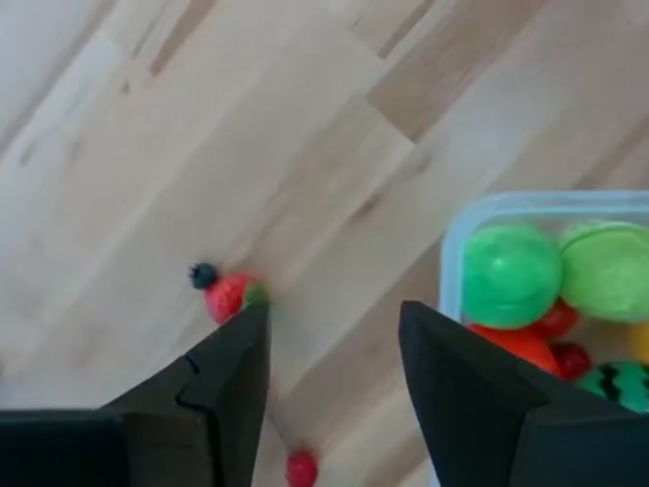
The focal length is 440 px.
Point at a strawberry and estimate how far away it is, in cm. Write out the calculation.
Pixel: (233, 291)
Edge pixels: (205, 296), (247, 274)
Size in the image = sqrt((247 - 205)^2 + (296 - 274)^2) = 47 px
Real size ≈ 2.7 cm
Distance = focal length * real size / size in the image = 440 * 2.7 / 47 = 25.3 cm
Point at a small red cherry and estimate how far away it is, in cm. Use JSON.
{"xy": [557, 322], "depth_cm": 21.6}
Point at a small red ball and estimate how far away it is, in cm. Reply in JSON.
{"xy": [302, 467], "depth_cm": 25.8}
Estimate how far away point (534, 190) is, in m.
0.241
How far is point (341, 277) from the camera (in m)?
0.257
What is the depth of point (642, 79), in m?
0.229
